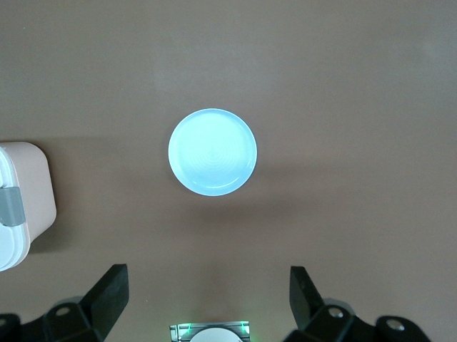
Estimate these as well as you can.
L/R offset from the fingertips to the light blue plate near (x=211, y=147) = Left by 1 in
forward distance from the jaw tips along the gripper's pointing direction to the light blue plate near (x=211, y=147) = 17 in
